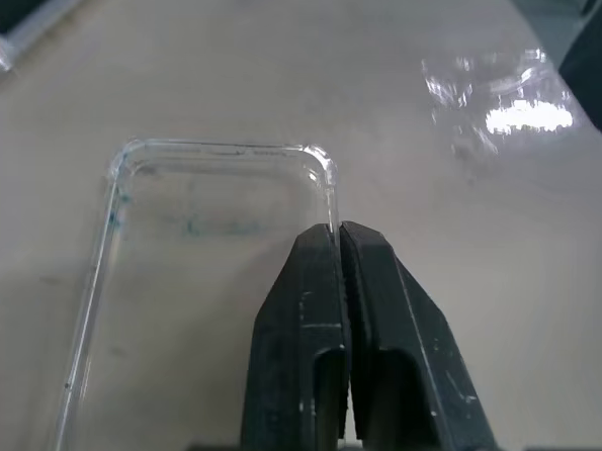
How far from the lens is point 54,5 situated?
12.9 cm

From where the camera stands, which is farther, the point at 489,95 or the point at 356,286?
the point at 489,95

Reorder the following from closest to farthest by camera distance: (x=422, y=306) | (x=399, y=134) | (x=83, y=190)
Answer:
(x=422, y=306) < (x=83, y=190) < (x=399, y=134)

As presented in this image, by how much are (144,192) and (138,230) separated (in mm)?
11

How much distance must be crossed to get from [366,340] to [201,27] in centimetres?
12.1

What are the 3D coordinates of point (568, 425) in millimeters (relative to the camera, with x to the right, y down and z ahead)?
(64, 48, 95)

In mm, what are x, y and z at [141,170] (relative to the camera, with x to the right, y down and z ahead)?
(-44, -15, 110)

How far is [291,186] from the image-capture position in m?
0.115

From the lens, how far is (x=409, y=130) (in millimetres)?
129

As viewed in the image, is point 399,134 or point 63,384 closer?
point 63,384

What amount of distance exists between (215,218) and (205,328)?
0.030m

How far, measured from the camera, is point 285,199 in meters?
0.113

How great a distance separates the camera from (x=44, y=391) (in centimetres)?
8.3

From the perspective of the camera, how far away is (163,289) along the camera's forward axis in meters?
0.097

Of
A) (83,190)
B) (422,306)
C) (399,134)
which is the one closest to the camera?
(422,306)

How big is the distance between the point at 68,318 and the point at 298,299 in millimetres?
59

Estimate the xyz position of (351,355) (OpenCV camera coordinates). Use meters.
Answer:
(0.008, 0.021, 0.064)

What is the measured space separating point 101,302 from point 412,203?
8.6 centimetres

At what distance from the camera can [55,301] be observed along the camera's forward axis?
92 mm

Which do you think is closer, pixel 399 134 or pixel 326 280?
pixel 326 280

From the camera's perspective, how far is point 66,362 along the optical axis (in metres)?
0.087

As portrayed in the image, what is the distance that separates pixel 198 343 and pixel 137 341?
0.014 m

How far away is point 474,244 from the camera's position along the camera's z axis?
0.114 metres
